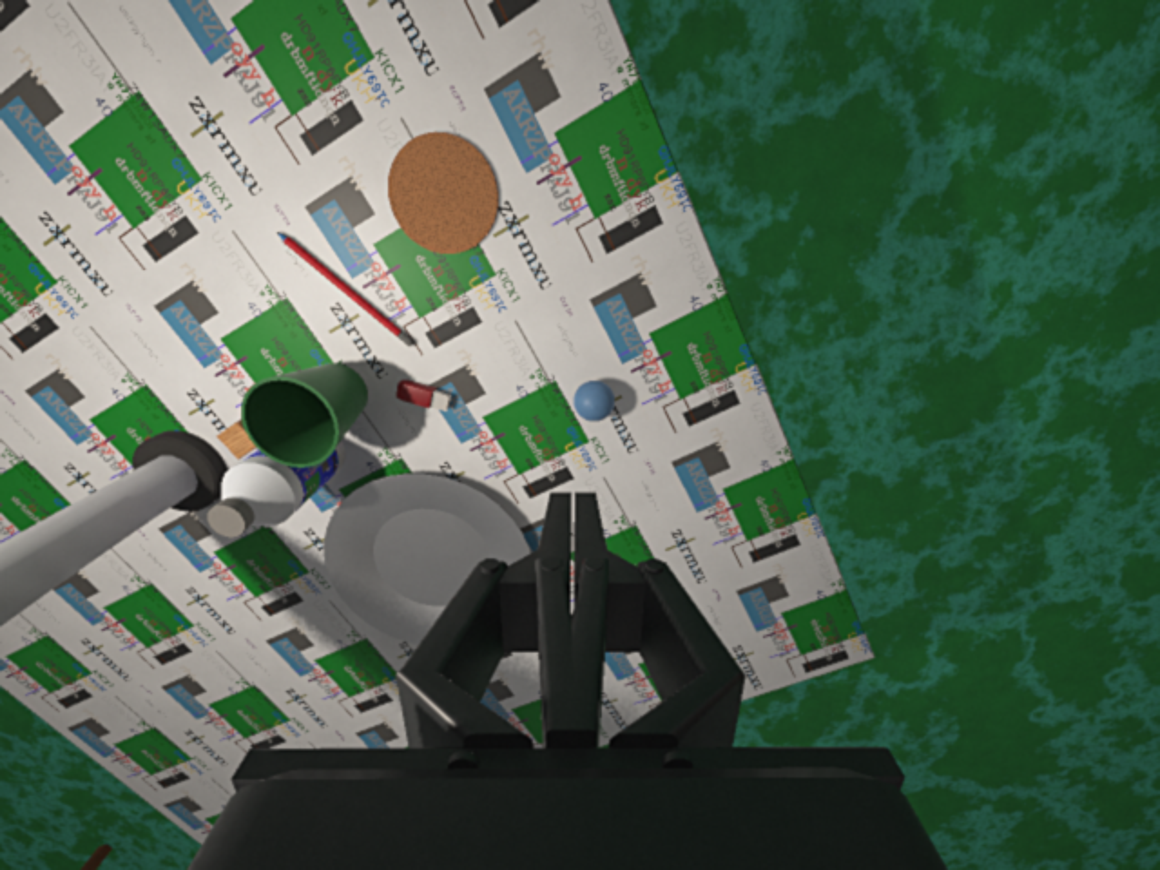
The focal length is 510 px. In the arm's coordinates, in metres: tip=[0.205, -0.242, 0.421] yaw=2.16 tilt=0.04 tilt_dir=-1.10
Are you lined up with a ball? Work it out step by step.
Ball: pixel (593, 401)
Where the gripper would land: (589, 328)
Offset right in the picture ≈ 0.006 m
Offset up in the picture ≈ -0.059 m
Picture right, in the arm's axes = (cos(yaw), sin(yaw)) = (cos(2.16), sin(2.16)) = (-0.556, 0.831)
Picture up, in the arm's axes = (-sin(yaw), cos(yaw)) = (-0.831, -0.556)
Move = offset right × picture right + offset up × picture up = 0.006 × (-0.556, 0.831) + (-0.059) × (-0.831, -0.556) = (0.046, 0.038) m
Target = tip + move = (0.205, -0.242) + (0.046, 0.038) = (0.251, -0.204) m
Length of the move = √(0.046² + 0.038²) = 0.060 m
Lined up (within 0.02 m)? 0.060 ≥ 0.02, so no
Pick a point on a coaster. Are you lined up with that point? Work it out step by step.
Coaster: pixel (443, 193)
Where the gripper would land: (589, 328)
Offset right in the picture ≈ -0.127 m
Offset up in the picture ≈ 0.115 m
Picture right, in the arm's axes = (cos(yaw), sin(yaw)) = (cos(2.16), sin(2.16)) = (-0.556, 0.831)
Picture up, in the arm's axes = (-sin(yaw), cos(yaw)) = (-0.831, -0.556)
Move = offset right × picture right + offset up × picture up = -0.127 × (-0.556, 0.831) + 0.115 × (-0.831, -0.556) = (-0.025, -0.169) m
Target = tip + move = (0.205, -0.242) + (-0.025, -0.169) = (0.180, -0.411) m
Length of the move = √((-0.025)² + (-0.169)²) = 0.171 m
Lined up (within 0.02 m)? 0.171 ≥ 0.02, so no
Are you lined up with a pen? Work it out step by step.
Pen: pixel (347, 289)
Where the gripper would land: (589, 328)
Offset right in the picture ≈ -0.224 m
Offset up in the picture ≈ 0.034 m
Picture right, in the arm's axes = (cos(yaw), sin(yaw)) = (cos(2.16), sin(2.16)) = (-0.556, 0.831)
Picture up, in the arm's axes = (-sin(yaw), cos(yaw)) = (-0.831, -0.556)
Move = offset right × picture right + offset up × picture up = -0.224 × (-0.556, 0.831) + 0.034 × (-0.831, -0.556) = (0.096, -0.205) m
Target = tip + move = (0.205, -0.242) + (0.096, -0.205) = (0.301, -0.447) m
Length of the move = √(0.096² + (-0.205)²) = 0.226 m
Lined up (within 0.02 m)? 0.226 ≥ 0.02, so no
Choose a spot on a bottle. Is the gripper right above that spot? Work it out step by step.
Bottle: pixel (267, 492)
Where the gripper would land: (589, 328)
Offset right in the picture ≈ -0.271 m
Offset up in the picture ≈ -0.122 m
Picture right, in the arm's axes = (cos(yaw), sin(yaw)) = (cos(2.16), sin(2.16)) = (-0.556, 0.831)
Picture up, in the arm's axes = (-sin(yaw), cos(yaw)) = (-0.831, -0.556)
Move = offset right × picture right + offset up × picture up = -0.271 × (-0.556, 0.831) + (-0.122) × (-0.831, -0.556) = (0.252, -0.157) m
Target = tip + move = (0.205, -0.242) + (0.252, -0.157) = (0.457, -0.399) m
Length of the move = √(0.252² + (-0.157)²) = 0.297 m
Lined up (within 0.02 m)? 0.297 ≥ 0.02, so no
